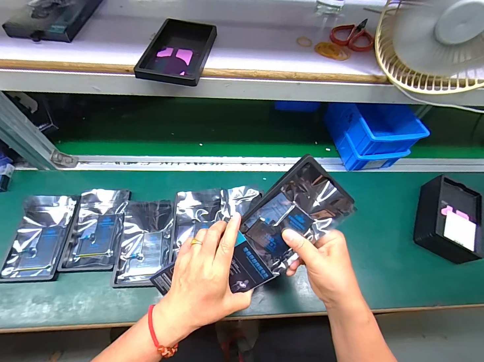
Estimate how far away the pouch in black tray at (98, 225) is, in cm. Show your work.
Endpoints: (103, 189), (83, 270)
True size: about 16.1 cm
Apparent size = sqrt((103 - 83)^2 + (270 - 189)^2) = 83 px
Focal length: about 230 px
Depth = focal length * true size / apparent size = 230 * 16.1 / 83 = 44.6 cm
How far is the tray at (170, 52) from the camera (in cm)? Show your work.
Endpoints: (135, 77), (216, 26)
True size: about 15.6 cm
Apparent size = sqrt((216 - 135)^2 + (77 - 26)^2) = 96 px
Depth = focal length * true size / apparent size = 230 * 15.6 / 96 = 37.4 cm
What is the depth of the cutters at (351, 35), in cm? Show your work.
Endpoints: (329, 38), (373, 38)
True size: about 8.8 cm
Apparent size = 373 - 329 = 44 px
Depth = focal length * true size / apparent size = 230 * 8.8 / 44 = 46.0 cm
